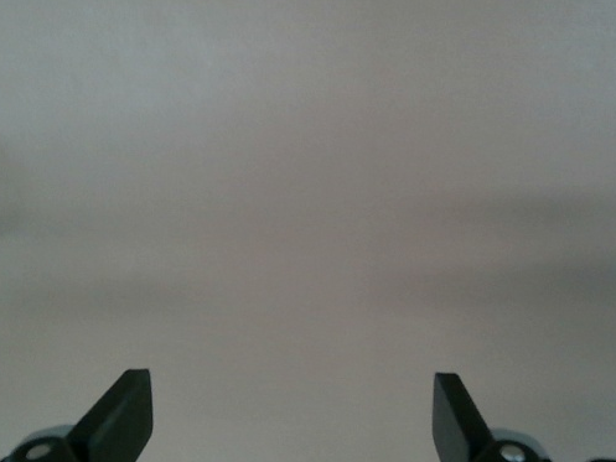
From the surface at (507, 434) to the surface at (65, 306) it is 529 mm.
The surface at (408, 228) has a depth from the camera of 502 mm.
From the camera's viewpoint, the farther of the surface at (602, 249) and the surface at (145, 426) is the surface at (602, 249).
In this image, the depth of the surface at (507, 434) is roughly 536 mm.
In camera coordinates, the surface at (538, 405) has a depth of 535 mm.
